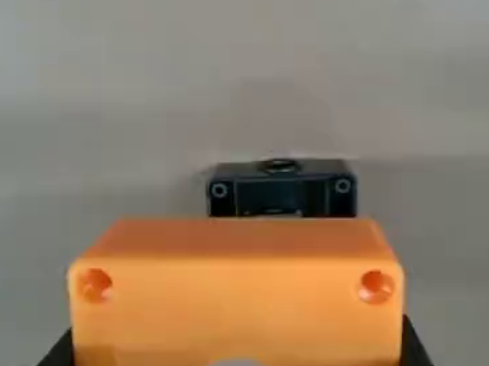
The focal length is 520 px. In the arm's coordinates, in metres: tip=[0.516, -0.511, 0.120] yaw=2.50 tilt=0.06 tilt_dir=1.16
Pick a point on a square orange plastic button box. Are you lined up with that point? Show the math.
Square orange plastic button box: pixel (236, 335)
Going straight down, the gripper lands at: (260, 210)
Gap right in the image ≈ 0.000 m
Gap up in the image ≈ 0.017 m, ignoring height (the point only appears below the landing spot because of the viewpoint)
Image right, in the arm's axes = (cos(yaw), sin(yaw)) = (cos(2.50), sin(2.50)) = (-0.801, 0.598)
Image up, in the arm's axes = (-sin(yaw), cos(yaw)) = (-0.598, -0.801)
Move = gap right × image right + gap up × image up = 0.000 × (-0.801, 0.598) + 0.017 × (-0.598, -0.801) = (-0.010, -0.014) m
New position = tip + move = (0.516, -0.511) + (-0.010, -0.014) = (0.506, -0.525) m
Distance to move = √((-0.010)² + (-0.014)²) = 0.017 m
Lined up (within 0.02 m)? 0.017 < 0.02, so yes
